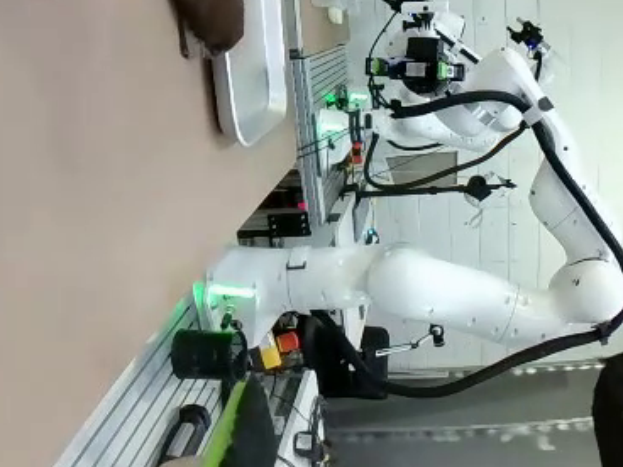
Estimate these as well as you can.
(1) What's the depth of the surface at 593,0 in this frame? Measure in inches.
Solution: 129.5 inches
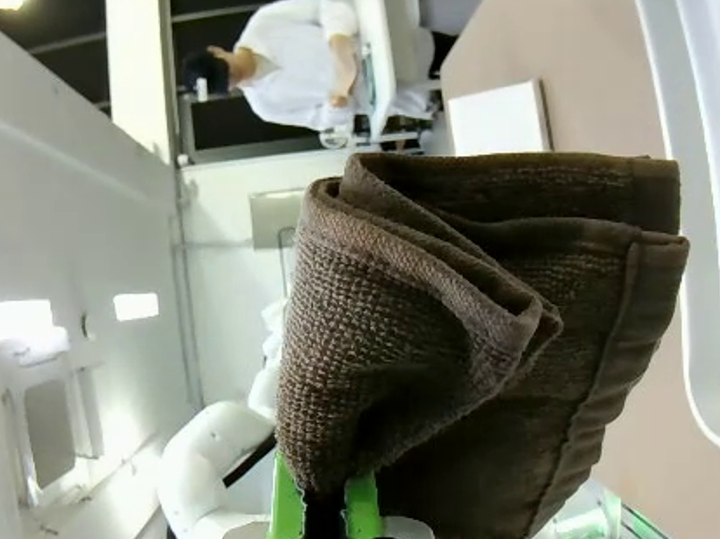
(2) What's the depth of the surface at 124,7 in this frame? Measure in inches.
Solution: 211.4 inches
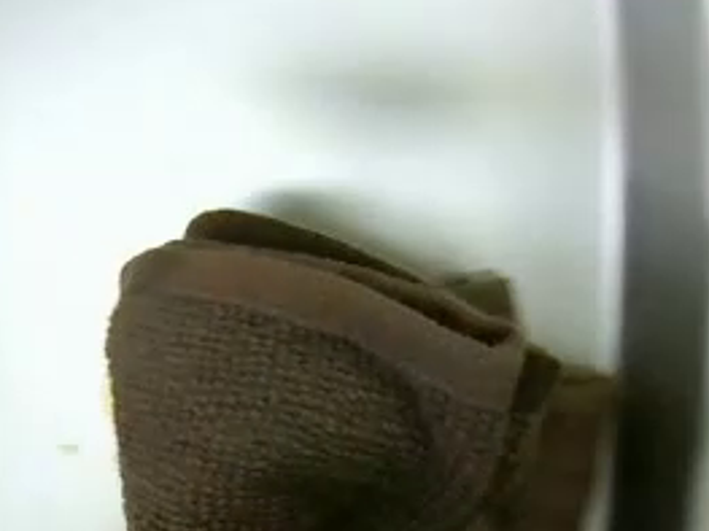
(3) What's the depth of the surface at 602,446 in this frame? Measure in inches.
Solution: 7.6 inches
